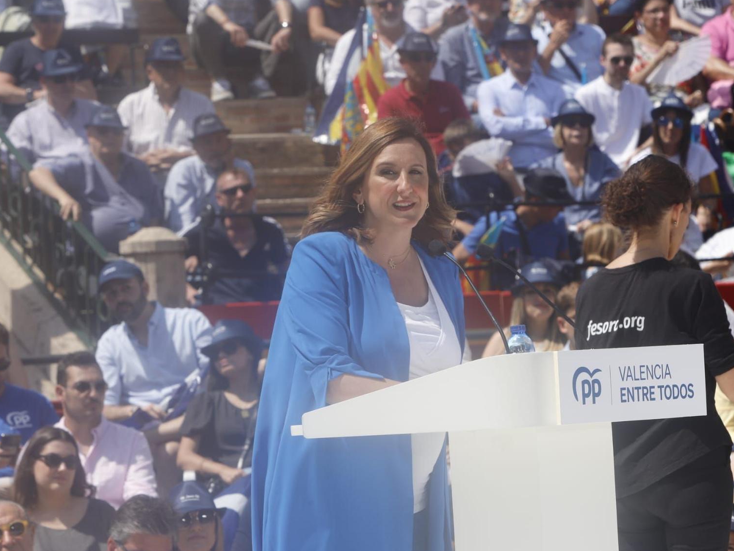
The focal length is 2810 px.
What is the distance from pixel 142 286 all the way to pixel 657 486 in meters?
9.18

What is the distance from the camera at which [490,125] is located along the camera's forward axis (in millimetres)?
20199

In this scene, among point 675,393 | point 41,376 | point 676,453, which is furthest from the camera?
point 41,376

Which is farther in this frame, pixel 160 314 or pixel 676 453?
pixel 160 314

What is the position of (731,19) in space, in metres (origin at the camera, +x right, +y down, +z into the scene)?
(3.07, -2.15, 23.65)

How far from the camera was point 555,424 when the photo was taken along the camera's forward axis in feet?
18.8

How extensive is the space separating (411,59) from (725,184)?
242 centimetres

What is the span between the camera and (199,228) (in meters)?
18.1

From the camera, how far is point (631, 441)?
7650 mm

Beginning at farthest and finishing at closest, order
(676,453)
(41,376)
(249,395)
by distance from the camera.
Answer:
(41,376), (249,395), (676,453)

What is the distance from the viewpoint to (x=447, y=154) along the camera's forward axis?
62.9 ft

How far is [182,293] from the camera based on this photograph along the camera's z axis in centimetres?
1745

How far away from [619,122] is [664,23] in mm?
2800

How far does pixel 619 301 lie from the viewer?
789 centimetres

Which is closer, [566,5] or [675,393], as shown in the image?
[675,393]

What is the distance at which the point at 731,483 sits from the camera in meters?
7.54

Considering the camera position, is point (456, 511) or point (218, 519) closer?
point (456, 511)

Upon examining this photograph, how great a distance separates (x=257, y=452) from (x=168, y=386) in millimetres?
8874

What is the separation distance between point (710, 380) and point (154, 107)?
13.9 meters

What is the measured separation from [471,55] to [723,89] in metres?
2.02

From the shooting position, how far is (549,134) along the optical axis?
20.3 metres

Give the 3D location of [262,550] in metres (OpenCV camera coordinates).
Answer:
(-0.27, 0.72, 7.38)

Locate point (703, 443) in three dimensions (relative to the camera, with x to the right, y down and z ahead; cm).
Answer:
(89, 45, 744)
